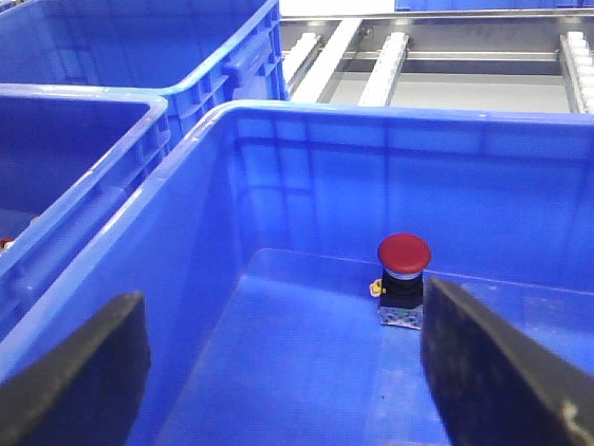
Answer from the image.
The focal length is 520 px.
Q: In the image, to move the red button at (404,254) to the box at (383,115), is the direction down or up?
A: up
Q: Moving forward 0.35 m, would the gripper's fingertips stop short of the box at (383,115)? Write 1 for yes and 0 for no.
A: 0
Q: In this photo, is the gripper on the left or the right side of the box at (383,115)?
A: left
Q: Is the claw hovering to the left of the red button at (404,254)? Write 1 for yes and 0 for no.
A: 1
